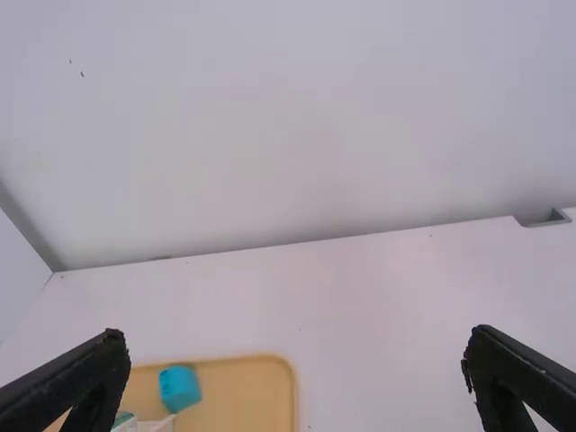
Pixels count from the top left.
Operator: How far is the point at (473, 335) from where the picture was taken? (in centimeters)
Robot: 9.2 centimetres.
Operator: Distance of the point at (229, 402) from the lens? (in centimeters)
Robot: 35.0 centimetres.
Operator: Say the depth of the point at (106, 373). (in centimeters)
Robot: 8.5 centimetres.
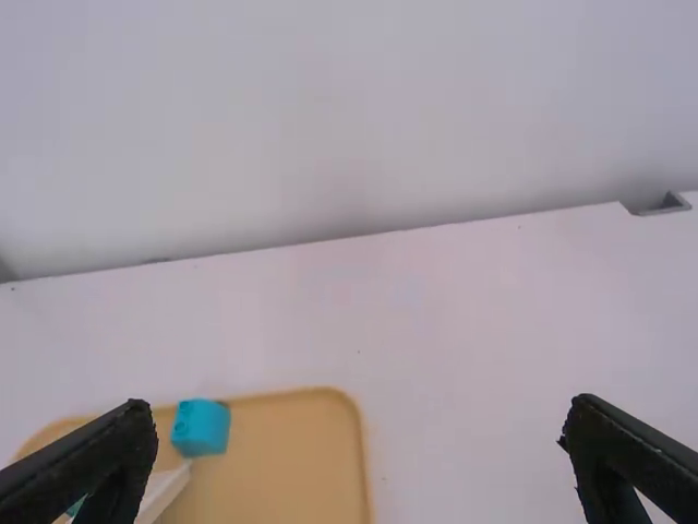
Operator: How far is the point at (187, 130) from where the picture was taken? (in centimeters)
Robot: 41.5 centimetres.
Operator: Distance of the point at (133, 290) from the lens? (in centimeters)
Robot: 46.5 centimetres.
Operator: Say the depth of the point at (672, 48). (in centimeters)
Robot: 39.9 centimetres.
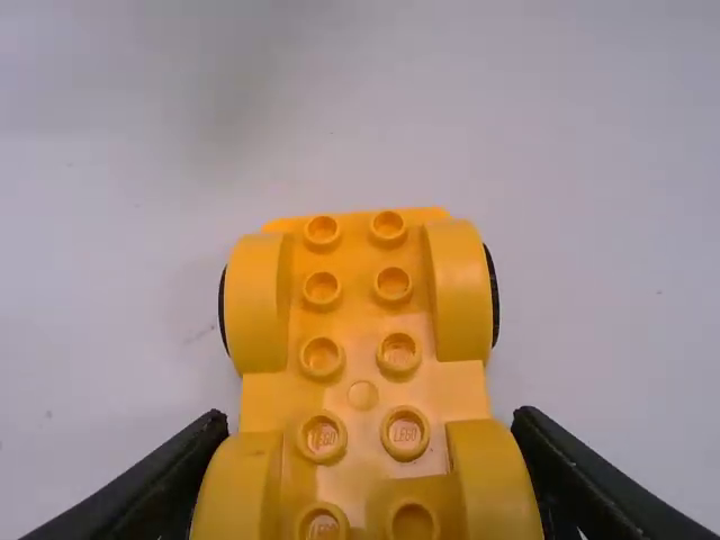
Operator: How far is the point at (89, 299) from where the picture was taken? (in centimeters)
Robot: 13.0 centimetres.
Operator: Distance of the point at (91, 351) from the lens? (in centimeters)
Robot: 12.2 centimetres.
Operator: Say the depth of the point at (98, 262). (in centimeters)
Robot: 13.7 centimetres.
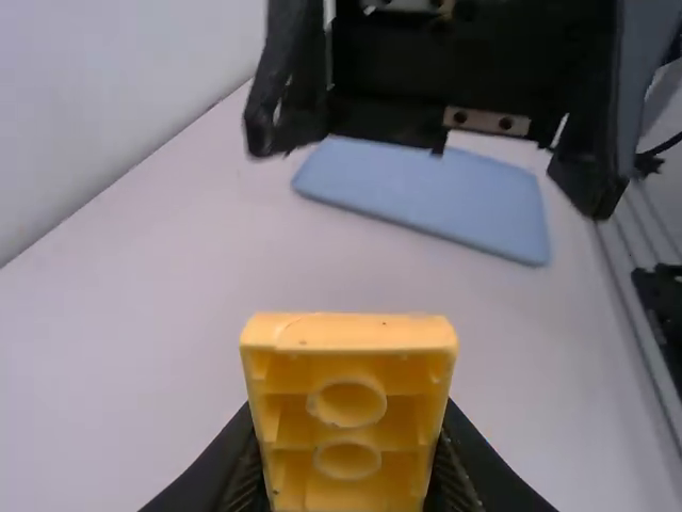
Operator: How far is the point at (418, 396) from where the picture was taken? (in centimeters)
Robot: 6.8 centimetres.
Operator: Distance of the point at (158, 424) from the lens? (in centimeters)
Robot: 32.9 centimetres.
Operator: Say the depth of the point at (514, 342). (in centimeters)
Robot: 46.2 centimetres.
